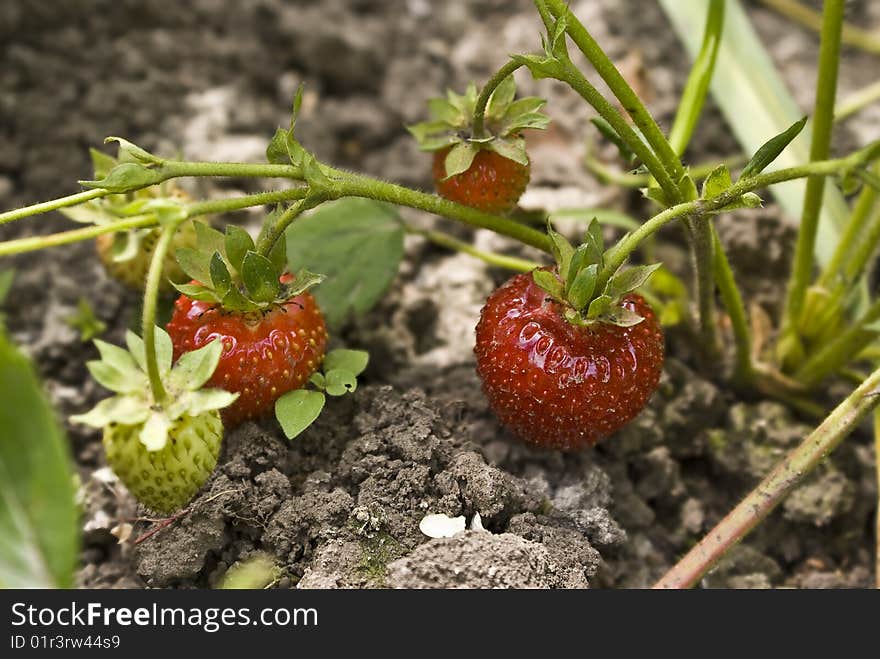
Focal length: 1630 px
Question: I'm curious how long the curved stem at pixel x=152, y=310 is.
[A] 17mm
[B] 70mm
[C] 28mm
[D] 44mm
Answer: C

Question: With the gripper opened to 50mm, will the strawberry calyx at pixel x=141, y=395 fit between the fingers?
[A] No
[B] Yes
Answer: B

Question: With the gripper opened to 10mm, will the large red strawberry at pixel x=568, y=351 fit between the fingers?
[A] No
[B] Yes
Answer: A

Question: How wide does the hand have to open to take the green stem at pixel x=437, y=208?
Answer: 3mm

Question: If you measured from the camera, would the serrated green leaf at pixel x=348, y=254 or the curved stem at pixel x=152, y=310 be closer?
[A] the serrated green leaf
[B] the curved stem
Answer: B

Question: Tell me the width of the serrated green leaf at pixel x=348, y=254 in the real world.
Answer: 26mm

